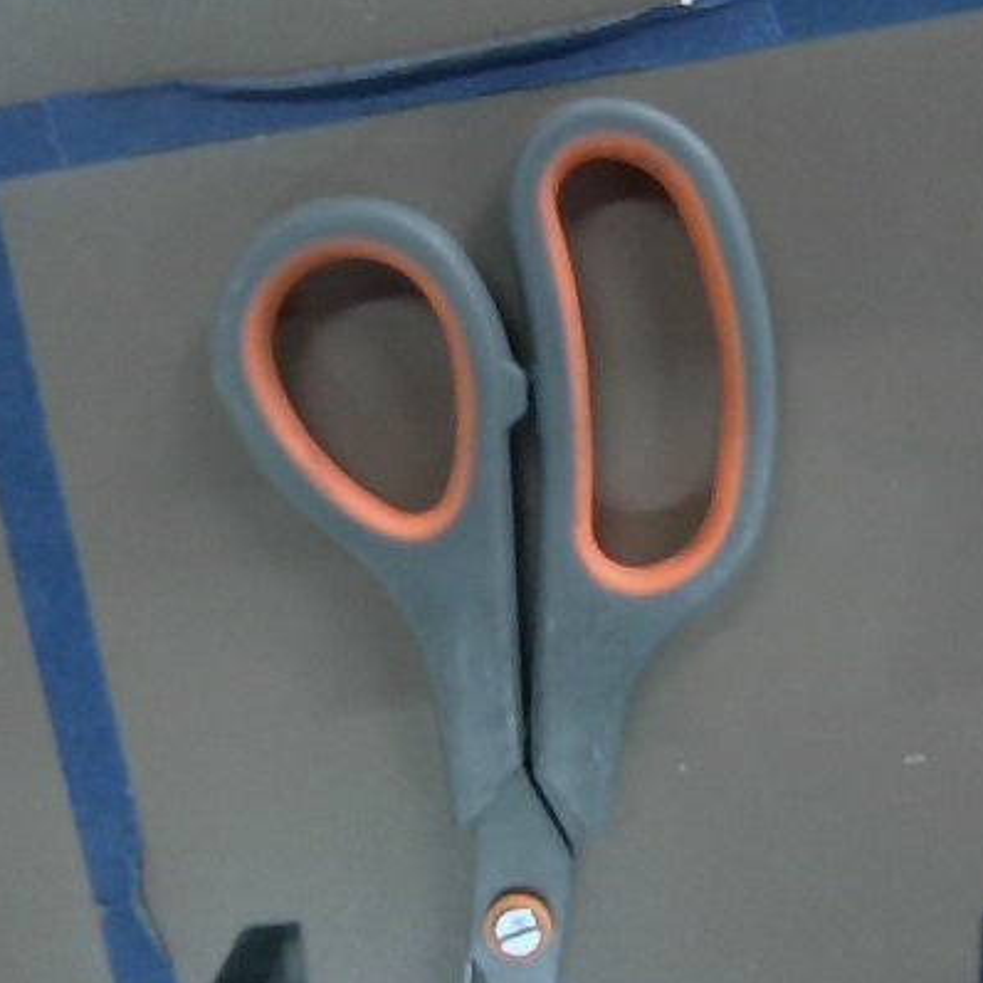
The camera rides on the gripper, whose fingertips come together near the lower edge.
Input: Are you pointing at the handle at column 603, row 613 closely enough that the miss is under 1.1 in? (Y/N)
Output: N.
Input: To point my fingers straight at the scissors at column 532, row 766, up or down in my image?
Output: Up.
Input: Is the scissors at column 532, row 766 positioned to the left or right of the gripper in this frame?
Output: Left.
